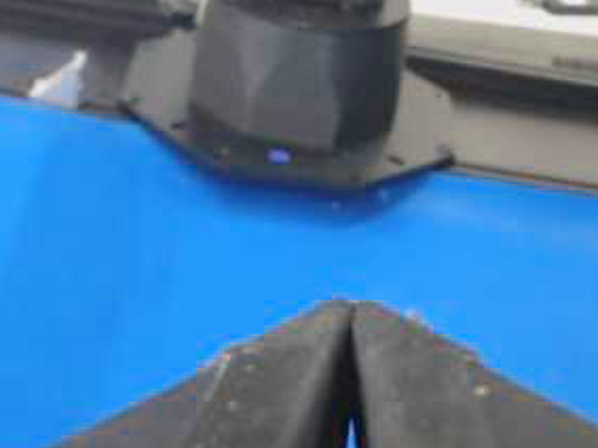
Let me know the depth of the spot at pixel (75, 174). Answer in millimetres.
740
Work out how far the spot at pixel (379, 334) is from the camera's viewpoint. Answer in millimetres.
137
Check whether the spot at pixel (254, 66) lies at a greater depth than the spot at pixel (172, 398). Return a boolean.
True
What is the depth value of the spot at pixel (275, 34) (millimetres)?
751
How far away from the viewer does the spot at pixel (117, 108) sit (millimetres)?
800
